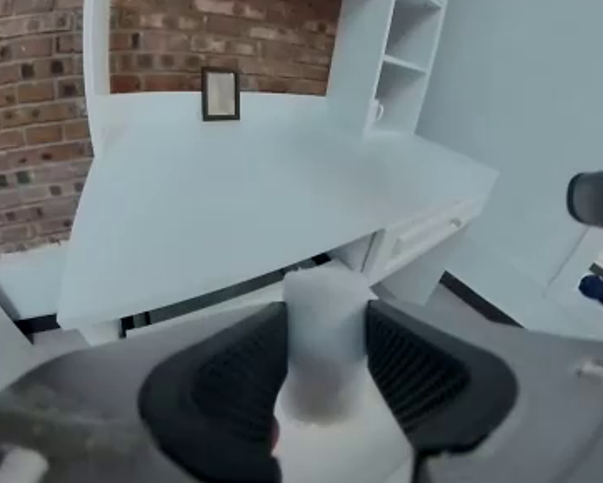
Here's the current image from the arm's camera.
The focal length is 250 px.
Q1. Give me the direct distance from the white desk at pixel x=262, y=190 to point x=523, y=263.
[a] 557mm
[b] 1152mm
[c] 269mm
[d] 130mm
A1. b

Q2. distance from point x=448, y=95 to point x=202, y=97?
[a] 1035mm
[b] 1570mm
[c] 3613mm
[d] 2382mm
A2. a

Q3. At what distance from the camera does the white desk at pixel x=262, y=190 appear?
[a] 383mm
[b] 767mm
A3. a

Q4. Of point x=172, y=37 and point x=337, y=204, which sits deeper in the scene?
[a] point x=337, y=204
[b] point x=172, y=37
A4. b

